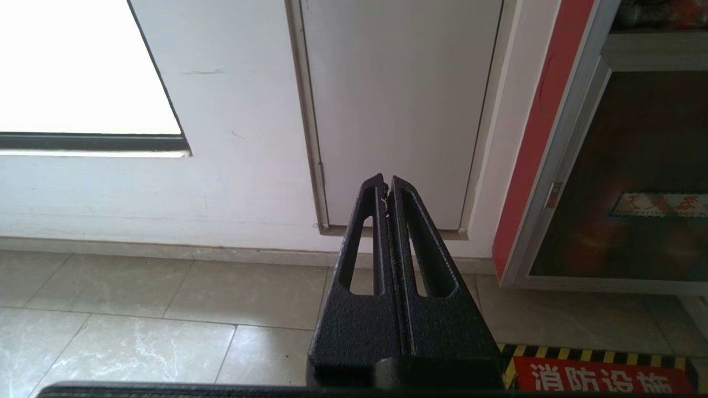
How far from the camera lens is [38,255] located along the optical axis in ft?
5.552

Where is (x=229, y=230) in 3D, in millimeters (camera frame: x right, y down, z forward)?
(-518, 121, 1476)

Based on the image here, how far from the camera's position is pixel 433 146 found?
116.1 centimetres

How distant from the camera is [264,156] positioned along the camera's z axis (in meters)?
1.213

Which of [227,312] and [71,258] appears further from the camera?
[71,258]

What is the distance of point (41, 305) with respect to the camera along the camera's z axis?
1.485 meters

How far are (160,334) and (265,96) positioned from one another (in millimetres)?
982

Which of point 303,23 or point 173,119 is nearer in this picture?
point 303,23

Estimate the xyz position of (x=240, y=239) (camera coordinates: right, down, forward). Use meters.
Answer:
(-0.480, 0.158, 1.501)

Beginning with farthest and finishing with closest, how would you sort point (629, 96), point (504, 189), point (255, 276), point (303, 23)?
point (255, 276)
point (504, 189)
point (303, 23)
point (629, 96)

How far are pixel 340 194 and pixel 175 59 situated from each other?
67.6cm

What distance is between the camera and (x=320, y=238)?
1452mm

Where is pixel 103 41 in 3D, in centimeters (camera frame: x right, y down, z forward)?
(-77.1, -48.8, 108.8)

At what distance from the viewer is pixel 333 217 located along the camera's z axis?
1420 mm

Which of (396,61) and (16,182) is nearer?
(396,61)

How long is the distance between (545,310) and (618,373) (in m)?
0.275

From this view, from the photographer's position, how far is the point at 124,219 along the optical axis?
1.499m

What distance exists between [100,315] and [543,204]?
1662 mm

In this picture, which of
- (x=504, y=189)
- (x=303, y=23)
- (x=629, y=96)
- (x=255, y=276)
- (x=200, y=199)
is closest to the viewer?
(x=629, y=96)

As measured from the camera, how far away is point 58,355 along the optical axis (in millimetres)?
1314

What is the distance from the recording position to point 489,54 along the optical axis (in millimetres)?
963

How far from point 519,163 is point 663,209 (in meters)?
0.388

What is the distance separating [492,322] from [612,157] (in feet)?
2.311
